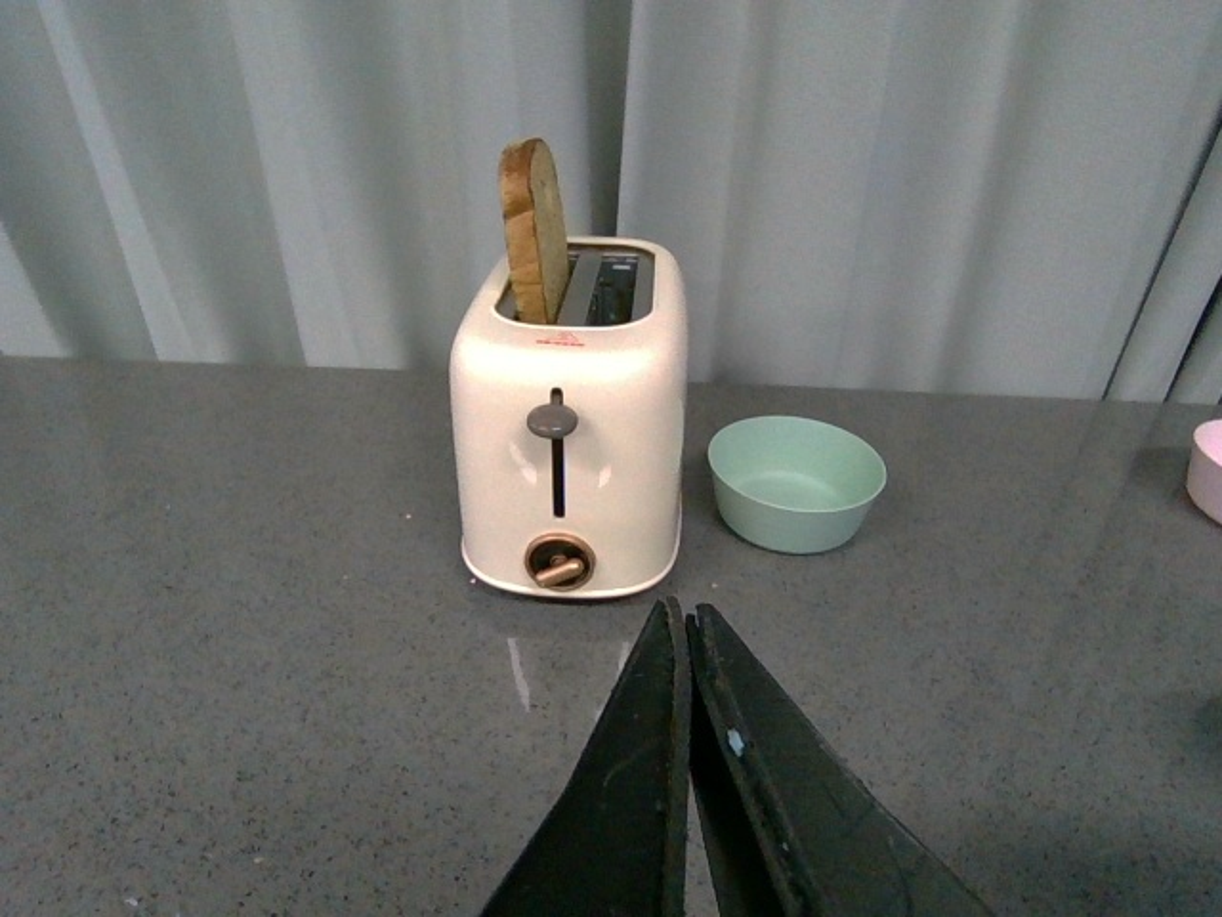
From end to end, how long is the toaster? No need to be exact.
188 mm
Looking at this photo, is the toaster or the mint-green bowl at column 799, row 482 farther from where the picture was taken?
the mint-green bowl
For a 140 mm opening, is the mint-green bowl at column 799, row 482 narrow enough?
yes
